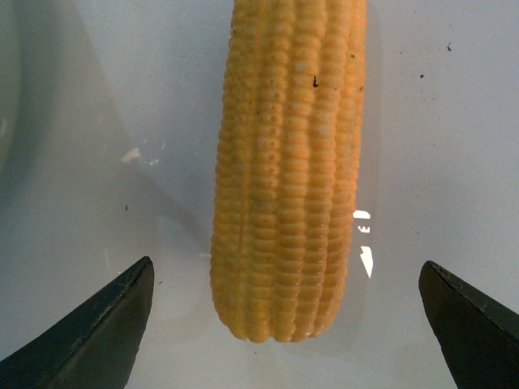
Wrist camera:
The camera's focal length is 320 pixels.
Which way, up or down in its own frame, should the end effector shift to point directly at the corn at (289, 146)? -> up
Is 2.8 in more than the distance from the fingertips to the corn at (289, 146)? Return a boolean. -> true
